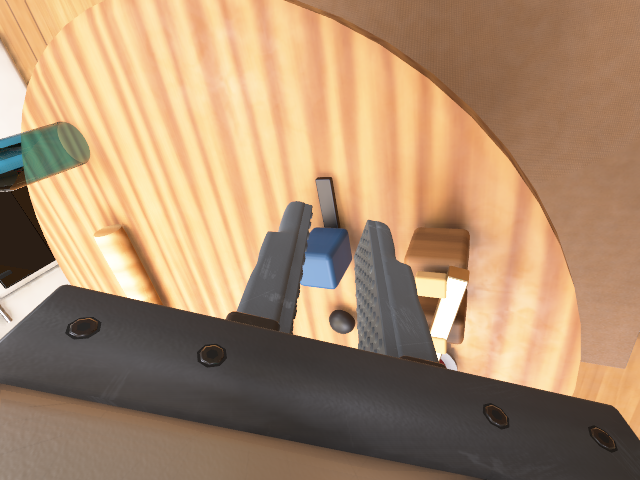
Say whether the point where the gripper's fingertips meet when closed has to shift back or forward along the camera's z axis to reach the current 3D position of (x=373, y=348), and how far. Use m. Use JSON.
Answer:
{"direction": "back", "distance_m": 0.056}

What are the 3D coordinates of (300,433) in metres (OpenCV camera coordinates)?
(-0.003, 0.028, 0.050)

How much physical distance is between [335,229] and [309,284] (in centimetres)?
9.0

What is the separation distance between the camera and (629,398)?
1.39 m

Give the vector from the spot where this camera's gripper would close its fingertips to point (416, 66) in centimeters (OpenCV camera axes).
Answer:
(10.4, -19.5, 24.8)

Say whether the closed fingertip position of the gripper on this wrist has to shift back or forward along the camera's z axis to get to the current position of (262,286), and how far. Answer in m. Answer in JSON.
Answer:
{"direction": "back", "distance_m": 0.058}

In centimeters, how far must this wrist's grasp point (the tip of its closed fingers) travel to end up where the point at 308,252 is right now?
32.4

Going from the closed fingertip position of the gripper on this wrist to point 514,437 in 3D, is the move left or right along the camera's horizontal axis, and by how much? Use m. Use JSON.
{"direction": "right", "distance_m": 0.026}

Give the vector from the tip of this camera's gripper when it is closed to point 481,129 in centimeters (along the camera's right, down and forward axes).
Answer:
(17.6, -12.1, 24.2)

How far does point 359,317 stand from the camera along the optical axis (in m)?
0.12

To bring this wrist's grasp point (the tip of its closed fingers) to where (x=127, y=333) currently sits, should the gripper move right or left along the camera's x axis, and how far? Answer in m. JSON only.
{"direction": "left", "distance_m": 0.038}

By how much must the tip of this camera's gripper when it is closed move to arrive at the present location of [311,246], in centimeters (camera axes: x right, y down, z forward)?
(-1.8, 1.3, 33.4)

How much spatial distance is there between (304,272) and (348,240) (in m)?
0.08

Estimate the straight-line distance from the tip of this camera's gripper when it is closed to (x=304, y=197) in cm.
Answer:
38.7

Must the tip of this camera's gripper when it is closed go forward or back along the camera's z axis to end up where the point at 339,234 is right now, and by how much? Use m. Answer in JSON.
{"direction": "forward", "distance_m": 0.350}

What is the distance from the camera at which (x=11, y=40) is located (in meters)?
1.69

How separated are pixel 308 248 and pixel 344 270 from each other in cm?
6.6

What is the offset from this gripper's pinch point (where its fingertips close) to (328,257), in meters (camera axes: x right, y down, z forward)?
(0.005, 0.027, 0.309)

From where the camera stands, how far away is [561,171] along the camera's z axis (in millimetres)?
1060

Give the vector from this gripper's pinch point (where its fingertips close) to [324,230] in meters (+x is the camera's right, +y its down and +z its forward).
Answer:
(0.000, -0.010, 0.368)
